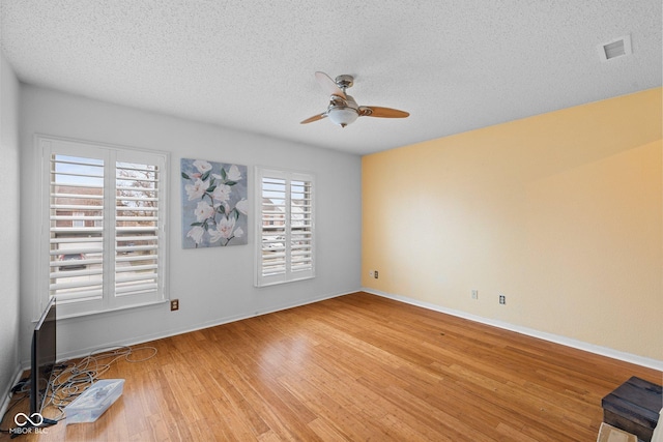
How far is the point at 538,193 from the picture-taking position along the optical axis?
3.19m

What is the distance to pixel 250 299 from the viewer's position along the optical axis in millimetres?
3836

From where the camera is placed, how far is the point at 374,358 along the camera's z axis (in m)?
2.71

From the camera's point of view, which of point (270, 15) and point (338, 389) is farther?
point (338, 389)

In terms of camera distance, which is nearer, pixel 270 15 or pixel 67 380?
pixel 270 15

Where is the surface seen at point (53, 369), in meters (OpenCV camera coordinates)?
(-2.25, 1.20, 2.32)

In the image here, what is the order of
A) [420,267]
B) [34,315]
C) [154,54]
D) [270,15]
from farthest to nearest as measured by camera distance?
[420,267]
[34,315]
[154,54]
[270,15]

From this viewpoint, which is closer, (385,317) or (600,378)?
(600,378)

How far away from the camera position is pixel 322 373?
2.45 m

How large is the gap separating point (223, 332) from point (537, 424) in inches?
116

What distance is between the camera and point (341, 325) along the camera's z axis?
3.54 m

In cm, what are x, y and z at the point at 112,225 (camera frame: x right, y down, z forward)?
(-214, 4, 280)

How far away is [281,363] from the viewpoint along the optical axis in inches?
102

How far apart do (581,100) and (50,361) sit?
5102 mm

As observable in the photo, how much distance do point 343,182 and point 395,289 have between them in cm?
199

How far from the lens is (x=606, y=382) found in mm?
2297

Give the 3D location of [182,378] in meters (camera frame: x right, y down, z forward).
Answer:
(-1.22, 1.29, 2.35)

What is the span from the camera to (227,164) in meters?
3.60

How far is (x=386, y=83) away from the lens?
245 centimetres

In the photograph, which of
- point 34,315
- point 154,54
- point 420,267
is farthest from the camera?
point 420,267

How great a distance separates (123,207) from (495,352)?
156 inches

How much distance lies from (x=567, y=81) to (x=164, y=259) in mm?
4189

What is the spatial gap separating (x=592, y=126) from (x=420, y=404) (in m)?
3.07
